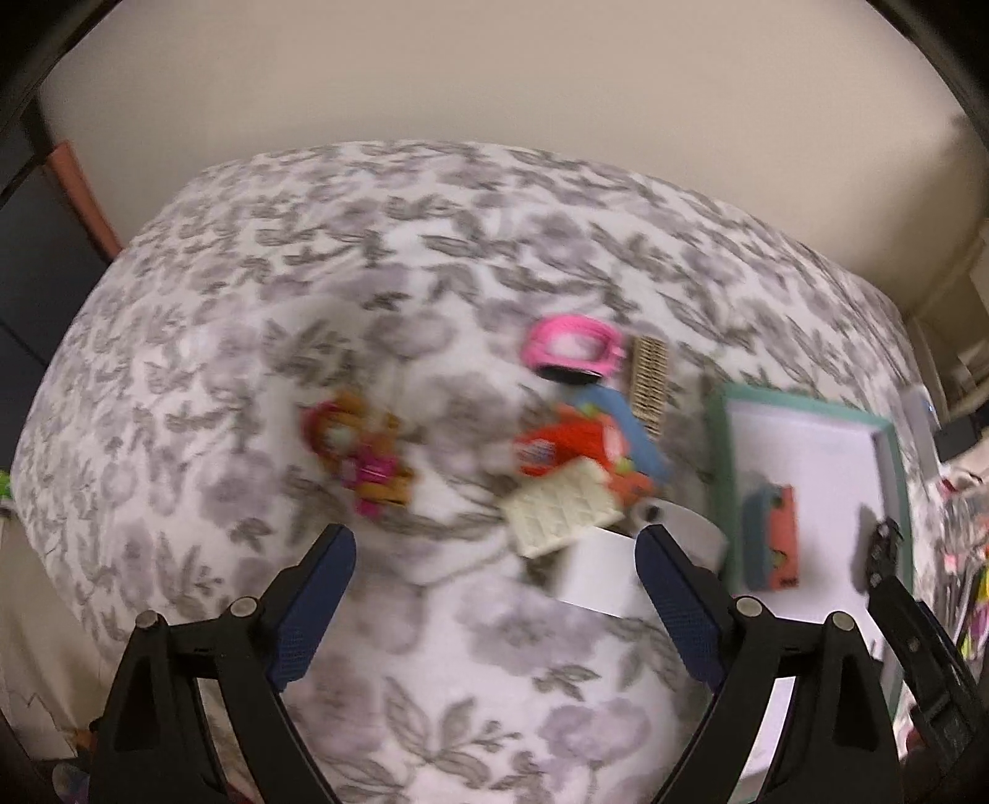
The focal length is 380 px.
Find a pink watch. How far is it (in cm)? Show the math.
Location: (541, 359)
Endpoints: (528, 335), (617, 365)
Size in pixels = sqrt((617 - 528)^2 + (365 - 335)^2) = 94 px
Physical size ≈ 6.2 cm
Depth = focal length * physical size / size in pixels = 380 * 6.2 / 94 = 25.1 cm
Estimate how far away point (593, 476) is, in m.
0.167
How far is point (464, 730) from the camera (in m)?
0.158
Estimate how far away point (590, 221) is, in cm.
31.1
